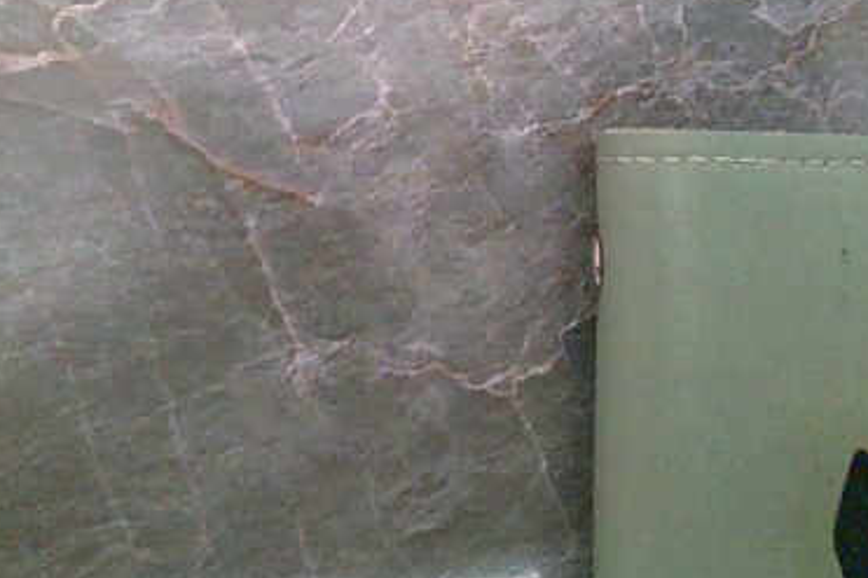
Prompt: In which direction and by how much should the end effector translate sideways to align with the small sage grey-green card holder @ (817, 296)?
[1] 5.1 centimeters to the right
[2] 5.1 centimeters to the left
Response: 1

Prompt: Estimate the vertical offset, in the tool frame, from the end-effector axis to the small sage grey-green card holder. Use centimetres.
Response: 0.9 centimeters up

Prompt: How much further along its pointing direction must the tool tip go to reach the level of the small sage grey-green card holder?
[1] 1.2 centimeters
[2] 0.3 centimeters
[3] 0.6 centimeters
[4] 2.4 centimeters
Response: 4

